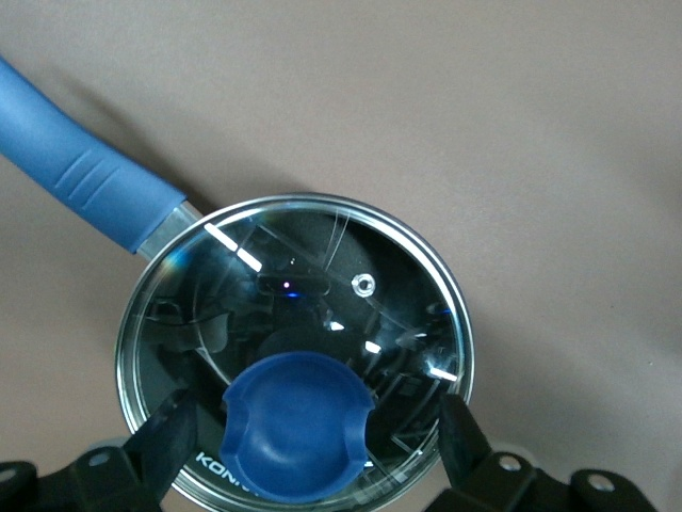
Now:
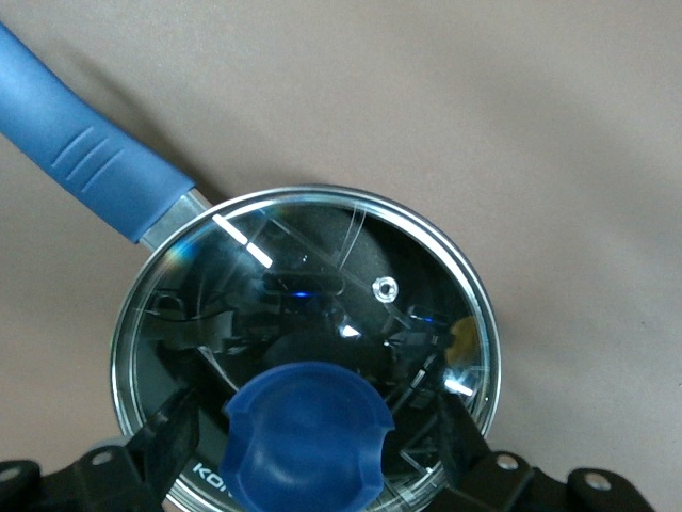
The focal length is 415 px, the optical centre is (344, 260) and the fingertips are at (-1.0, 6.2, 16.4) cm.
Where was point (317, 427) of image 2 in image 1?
[306, 410]
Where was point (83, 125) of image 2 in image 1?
[82, 148]
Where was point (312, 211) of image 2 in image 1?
[297, 217]
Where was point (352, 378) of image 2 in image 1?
[335, 364]
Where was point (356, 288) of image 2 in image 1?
[341, 286]
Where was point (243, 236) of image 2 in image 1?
[233, 242]
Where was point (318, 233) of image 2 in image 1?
[303, 236]
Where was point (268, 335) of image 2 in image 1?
[260, 332]
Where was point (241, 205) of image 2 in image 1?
[230, 214]
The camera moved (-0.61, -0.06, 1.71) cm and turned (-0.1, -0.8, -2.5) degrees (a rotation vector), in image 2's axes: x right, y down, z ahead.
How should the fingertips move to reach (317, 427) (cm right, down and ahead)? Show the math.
Match in image 1: (306, 410)
Lens distortion: small
With the camera's turn undone = (306, 410) rotated by (0.1, 0.8, 2.5) degrees = (305, 407)
Shift in y = 407 - 427 = -20 px
Pixels from centre = 407 - 260 = 147 px
Depth = (focal length * move down - pixels from centre * move ahead) / shift = (415 * (-0.06) - 147 * 1.71) / (-20) = (-24.9 - 251.37) / (-20) = -276.27 / (-20) = 13.8 cm
Right of the camera = (x - centre x) * depth / focal length = (317 - 344) * 13.8 / 415 = -0.9 cm
Down from the camera = (y - centre y) * depth / focal length = (427 - 260) * 13.8 / 415 = 5.6 cm
Offset = (right, down, depth) - fingertips = (-0.9, 5.6, 13.8) - (-1.0, 6.2, 16.4) = (0.1, -0.6, -2.6) cm
Between the fingers? maybe
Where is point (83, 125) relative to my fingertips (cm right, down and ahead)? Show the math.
Match in image 1: (82, 148)
Lens distortion: small
With the camera's turn undone = (82, 148) rotated by (0.1, 0.8, 2.5) degrees = (95, 137)
Shift in x = 95 - 83 = 12 px
Pixels from centre = 95 - 344 = -249 px
Depth = (focal length * move right - pixels from centre * move ahead) / shift = (415 * (-0.61) - (-249) * 1.71) / 12 = (-253.15 - (-425.79)) / 12 = 172.64 / 12 = 14.4 cm
Right of the camera: about -9.2 cm
Down from the camera: about -4.8 cm
Offset = (right, down, depth) - fingertips = (-9.2, -4.8, 14.4) - (-1.0, 6.2, 16.4) = (-8.2, -11.0, -2.0) cm
Between the fingers? no
